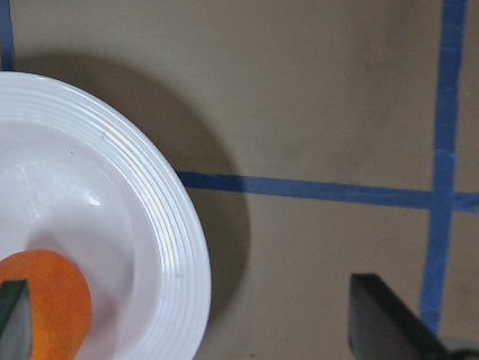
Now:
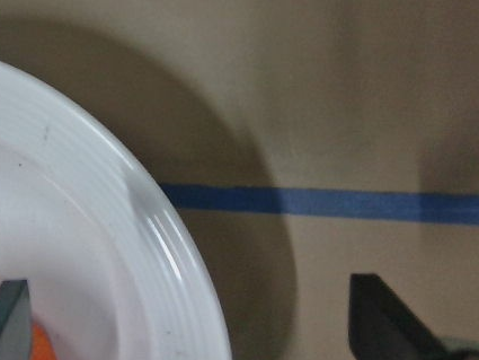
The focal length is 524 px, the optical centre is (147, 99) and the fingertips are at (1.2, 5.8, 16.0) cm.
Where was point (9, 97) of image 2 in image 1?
[79, 110]
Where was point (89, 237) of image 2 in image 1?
[116, 204]
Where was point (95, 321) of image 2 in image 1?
[115, 262]
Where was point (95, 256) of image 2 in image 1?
[119, 217]
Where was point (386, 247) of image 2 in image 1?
[306, 215]
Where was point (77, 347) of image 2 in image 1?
[102, 279]
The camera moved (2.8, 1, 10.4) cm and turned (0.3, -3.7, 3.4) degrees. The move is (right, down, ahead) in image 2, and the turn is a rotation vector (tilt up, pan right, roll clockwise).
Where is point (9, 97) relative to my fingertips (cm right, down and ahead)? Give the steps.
Match in image 1: (79, 110)
Lens distortion: small
With the camera's turn undone = (79, 110) rotated by (-0.3, 3.7, -3.4) degrees = (114, 116)
Disparity in x = 114 − 9 = 105 px
Pixels from centre = 114 − 147 = -33 px
Depth = (focal length × move right − pixels from centre × move ahead) / disparity = (524 × 2.8 − (-33) × 10.4) / 105 = (1467.2 − (-343.2)) / 105 = 1810.4 / 105 = 17.2 cm
Right of the camera = (x − centre x) × depth / focal length = (9 − 147) × 17.2 / 524 = -4.5 cm
Down from the camera = (y − centre y) × depth / focal length = (97 − 99) × 17.2 / 524 = -0.1 cm
Offset = (right, down, depth) − fingertips = (-4.5, -0.1, 17.2) − (1.2, 5.8, 16.0) = (-5.7, -5.9, 1.2) cm
Would the fingertips close on that exact spot? no
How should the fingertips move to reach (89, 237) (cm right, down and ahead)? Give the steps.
Match in image 1: (116, 204)
Lens distortion: small
With the camera's turn undone = (116, 204) rotated by (-0.3, 3.7, -3.4) degrees = (156, 207)
Disparity in x = 156 − 89 = 67 px
Pixels from centre = 156 − 147 = 9 px
Depth = (focal length × move right − pixels from centre × move ahead) / disparity = (524 × 2.8 − 9 × 10.4) / 67 = (1467.2 − 93.6) / 67 = 1373.6 / 67 = 20.5 cm
Right of the camera = (x − centre x) × depth / focal length = (89 − 147) × 20.5 / 524 = -2.3 cm
Down from the camera = (y − centre y) × depth / focal length = (237 − 99) × 20.5 / 524 = 5.4 cm
Offset = (right, down, depth) − fingertips = (-2.3, 5.4, 20.5) − (1.2, 5.8, 16.0) = (-3.5, -0.4, 4.5) cm
Would the fingertips close on that exact spot? no
